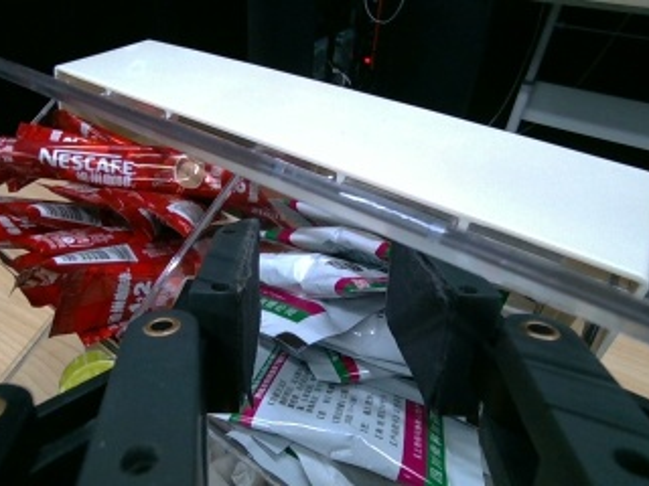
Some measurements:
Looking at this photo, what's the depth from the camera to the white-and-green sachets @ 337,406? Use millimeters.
About 140 mm from the camera.
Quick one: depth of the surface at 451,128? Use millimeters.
176 mm from the camera.
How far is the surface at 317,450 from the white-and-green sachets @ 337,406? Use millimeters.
Best guess: 17 mm.
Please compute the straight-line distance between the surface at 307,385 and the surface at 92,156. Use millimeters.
I'd say 133 mm.
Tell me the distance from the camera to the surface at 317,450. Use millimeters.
About 127 mm from the camera.
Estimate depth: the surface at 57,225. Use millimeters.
The surface at 57,225 sits about 175 mm away.
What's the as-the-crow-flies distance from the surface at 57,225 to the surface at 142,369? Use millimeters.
About 146 mm, straight-line.
